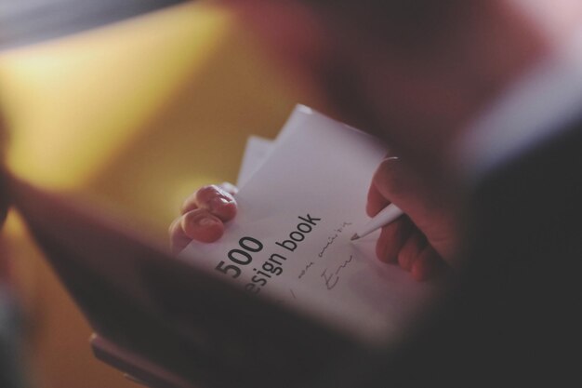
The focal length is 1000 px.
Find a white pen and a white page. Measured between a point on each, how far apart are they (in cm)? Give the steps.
White pen: at (379, 220), depth ≈ 64.7 cm
White page: at (324, 247), depth ≈ 65.1 cm
Gap across the image ≈ 3.9 cm
Depth gap = 65.1 - 64.7 = 0.4 cm
Straight-line distance = √(gap across the image² + depth gap²) = √(3.9² + 0.4²) = 3.9 cm
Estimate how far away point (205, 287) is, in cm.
60.5
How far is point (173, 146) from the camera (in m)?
0.842
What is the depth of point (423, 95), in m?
0.639
